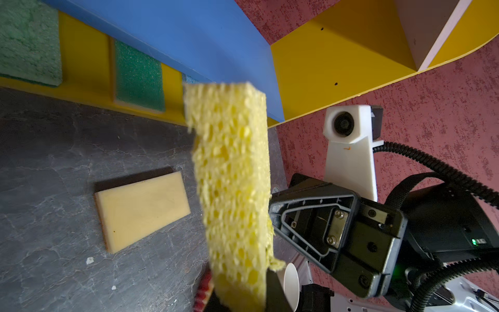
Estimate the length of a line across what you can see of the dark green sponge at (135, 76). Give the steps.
True size ~ 6.9 cm
Edges: (114, 76), (162, 76)
Size in pixels = 162 - 114 = 48 px
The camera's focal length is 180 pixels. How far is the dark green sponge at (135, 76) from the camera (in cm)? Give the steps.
Depth = focal length * true size / size in pixels = 180 * 6.9 / 48 = 25.9 cm
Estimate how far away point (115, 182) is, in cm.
24.0
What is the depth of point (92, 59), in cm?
23.7
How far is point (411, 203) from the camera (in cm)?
17.8
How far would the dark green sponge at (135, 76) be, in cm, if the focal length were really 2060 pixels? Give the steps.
Depth = focal length * true size / size in pixels = 2060 * 6.9 / 48 = 296.1 cm
